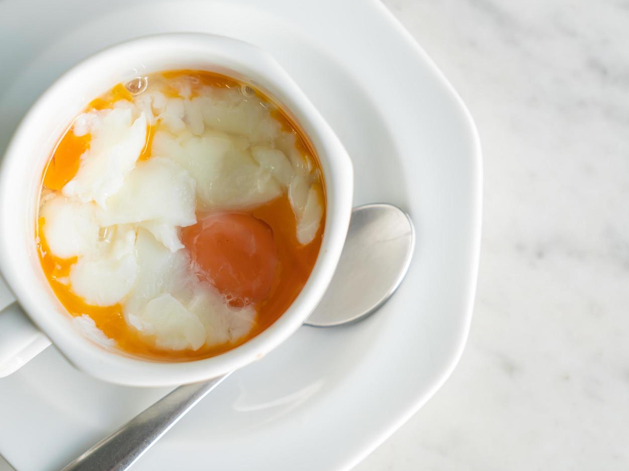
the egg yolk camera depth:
23 cm.
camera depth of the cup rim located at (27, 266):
20 cm.
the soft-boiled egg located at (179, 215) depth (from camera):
22 cm.
